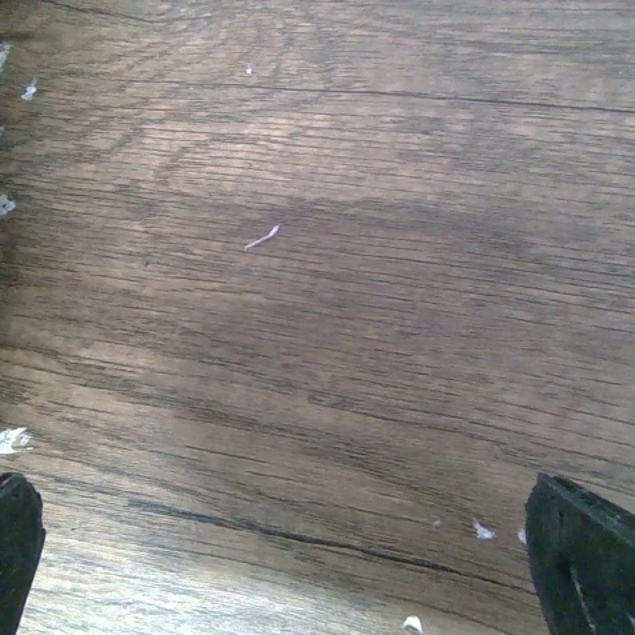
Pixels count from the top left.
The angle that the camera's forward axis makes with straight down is 12°.
